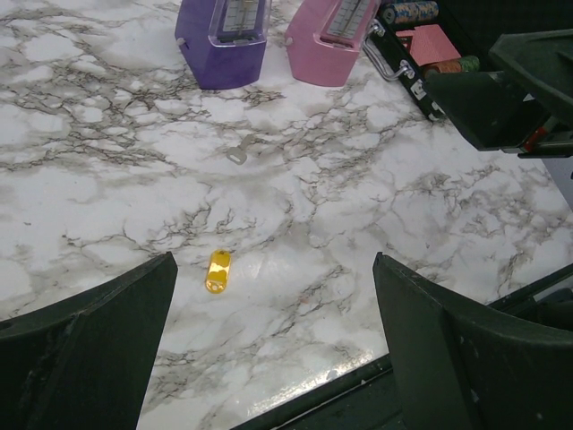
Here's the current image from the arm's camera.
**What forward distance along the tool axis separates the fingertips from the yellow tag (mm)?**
114 mm

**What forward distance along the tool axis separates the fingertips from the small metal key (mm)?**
268 mm

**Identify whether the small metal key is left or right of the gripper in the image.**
left

